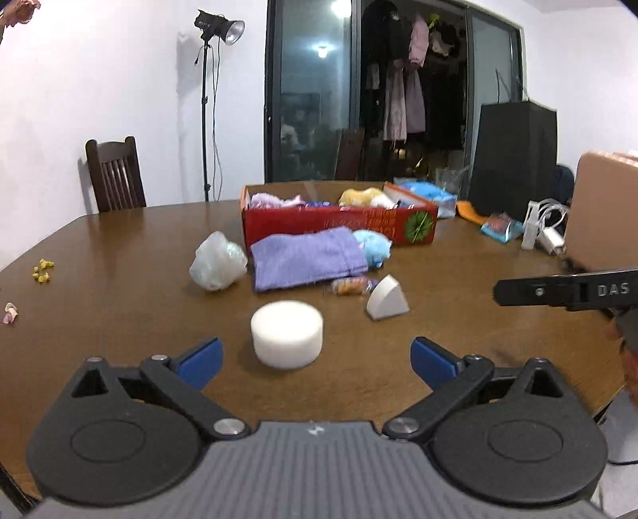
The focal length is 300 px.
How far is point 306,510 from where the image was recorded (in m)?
0.037

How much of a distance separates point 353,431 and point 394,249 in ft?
1.406

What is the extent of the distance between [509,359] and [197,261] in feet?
1.136

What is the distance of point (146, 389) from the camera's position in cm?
7.8

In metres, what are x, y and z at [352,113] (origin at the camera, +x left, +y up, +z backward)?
(-0.247, 1.098, -1.914)

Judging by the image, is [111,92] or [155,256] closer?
[155,256]

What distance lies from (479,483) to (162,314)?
1.050ft

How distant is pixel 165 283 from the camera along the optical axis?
352 mm

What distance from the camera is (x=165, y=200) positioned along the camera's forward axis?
5.071 feet

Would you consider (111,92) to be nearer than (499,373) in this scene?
No

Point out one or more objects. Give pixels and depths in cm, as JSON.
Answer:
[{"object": "blue plush", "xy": [375, 252], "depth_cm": 38.6}, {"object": "black speaker", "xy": [512, 160], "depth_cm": 57.2}, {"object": "red cardboard box", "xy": [335, 216], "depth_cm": 43.4}, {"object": "purple cloth pouch", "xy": [307, 264], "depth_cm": 35.1}, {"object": "white wedge sponge", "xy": [387, 300], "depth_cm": 29.3}, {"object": "white round sponge", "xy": [286, 333], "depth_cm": 22.5}]

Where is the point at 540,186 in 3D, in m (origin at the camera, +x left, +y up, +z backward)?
(-0.518, 0.191, -0.534)

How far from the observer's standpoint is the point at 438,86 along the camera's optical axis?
2.762 metres

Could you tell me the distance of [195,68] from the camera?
1.507m

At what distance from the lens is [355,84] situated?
1.824 metres

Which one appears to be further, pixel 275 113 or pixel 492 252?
pixel 275 113

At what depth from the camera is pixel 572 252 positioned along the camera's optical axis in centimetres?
42.3

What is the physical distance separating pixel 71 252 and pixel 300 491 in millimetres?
631
